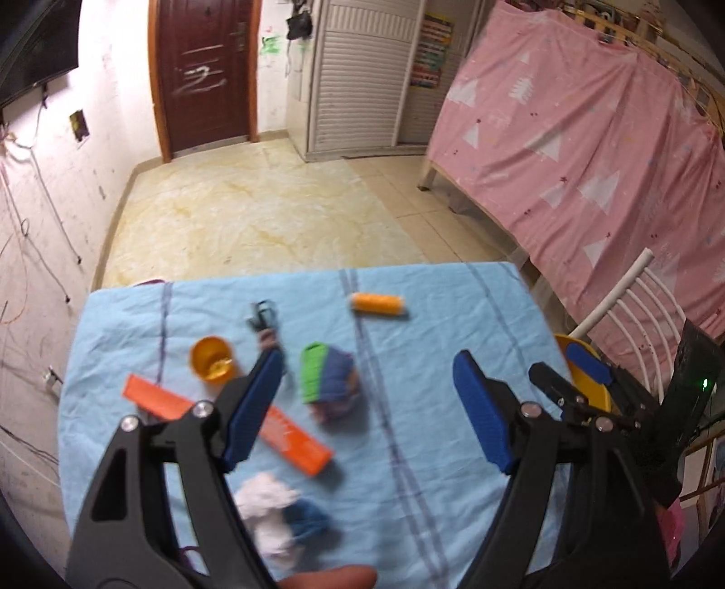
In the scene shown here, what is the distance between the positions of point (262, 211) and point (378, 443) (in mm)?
1567

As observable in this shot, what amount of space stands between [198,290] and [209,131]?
2.417 meters

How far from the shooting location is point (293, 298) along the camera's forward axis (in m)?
0.275

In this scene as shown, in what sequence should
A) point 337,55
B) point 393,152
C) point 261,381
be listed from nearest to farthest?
point 261,381
point 337,55
point 393,152

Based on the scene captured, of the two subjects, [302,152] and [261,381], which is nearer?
[261,381]

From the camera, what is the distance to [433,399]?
0.231 metres

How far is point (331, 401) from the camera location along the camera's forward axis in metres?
0.189

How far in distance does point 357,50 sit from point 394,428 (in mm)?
2068

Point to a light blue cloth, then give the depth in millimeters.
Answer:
[431, 317], 287 millimeters

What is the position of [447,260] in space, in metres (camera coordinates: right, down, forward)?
(0.445, -0.143, 1.490)

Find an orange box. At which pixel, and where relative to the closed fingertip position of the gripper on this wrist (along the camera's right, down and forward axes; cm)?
(290,437), offset (-5.4, 7.3, 4.2)

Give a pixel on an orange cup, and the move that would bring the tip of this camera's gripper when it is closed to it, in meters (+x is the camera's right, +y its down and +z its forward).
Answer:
(211, 360), offset (-0.138, 0.032, 0.084)

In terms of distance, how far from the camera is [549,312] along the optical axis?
1283 mm

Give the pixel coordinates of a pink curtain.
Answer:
[589,150]

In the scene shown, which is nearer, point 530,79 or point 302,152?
point 530,79

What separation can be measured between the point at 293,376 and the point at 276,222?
1395 millimetres

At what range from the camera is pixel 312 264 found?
4.346ft

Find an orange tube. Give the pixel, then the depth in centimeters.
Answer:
(379, 305), 27.3 centimeters

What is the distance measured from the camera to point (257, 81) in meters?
1.711

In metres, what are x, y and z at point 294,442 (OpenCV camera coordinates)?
(-0.051, 0.111, 0.170)

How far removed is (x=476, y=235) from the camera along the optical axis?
168.2 cm

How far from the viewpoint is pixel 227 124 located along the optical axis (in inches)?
75.30
